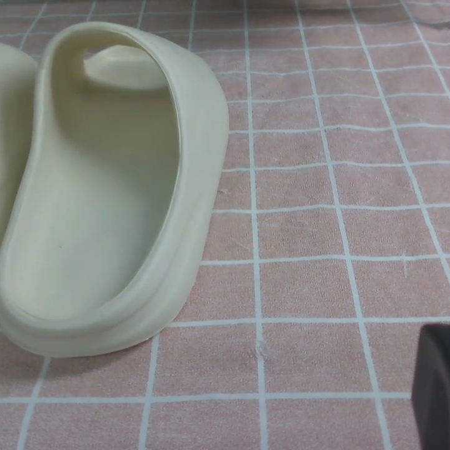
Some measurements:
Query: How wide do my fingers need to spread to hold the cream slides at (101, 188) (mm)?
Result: 100 mm.
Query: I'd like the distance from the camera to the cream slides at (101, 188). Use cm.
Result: 32.1 cm.
